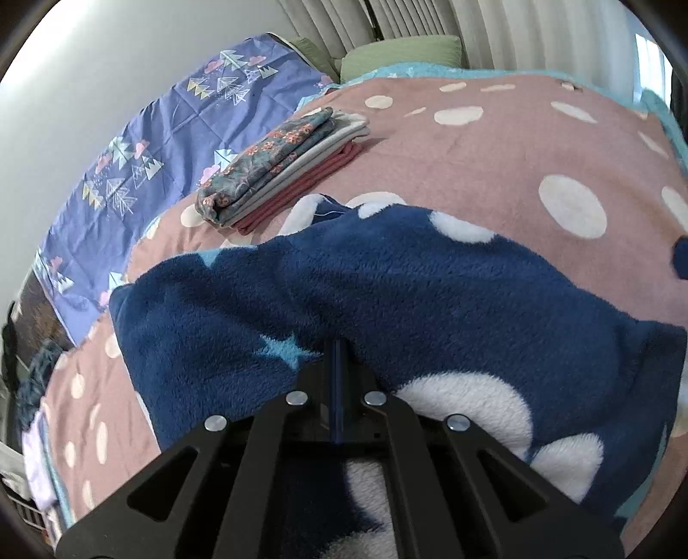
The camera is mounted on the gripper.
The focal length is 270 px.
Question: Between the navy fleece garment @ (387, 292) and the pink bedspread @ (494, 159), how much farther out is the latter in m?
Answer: approximately 0.088 m

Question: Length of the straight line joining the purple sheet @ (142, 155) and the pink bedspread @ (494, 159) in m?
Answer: approximately 1.066 m

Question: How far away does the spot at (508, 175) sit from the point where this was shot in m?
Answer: approximately 0.169 m

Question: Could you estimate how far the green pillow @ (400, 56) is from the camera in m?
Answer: approximately 0.649 m

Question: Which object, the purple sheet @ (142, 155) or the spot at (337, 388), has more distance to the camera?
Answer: the purple sheet @ (142, 155)

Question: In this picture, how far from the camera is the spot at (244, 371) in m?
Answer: approximately 0.098 m

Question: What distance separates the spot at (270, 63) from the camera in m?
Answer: approximately 0.802 m

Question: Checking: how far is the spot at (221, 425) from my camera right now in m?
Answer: approximately 0.064 m

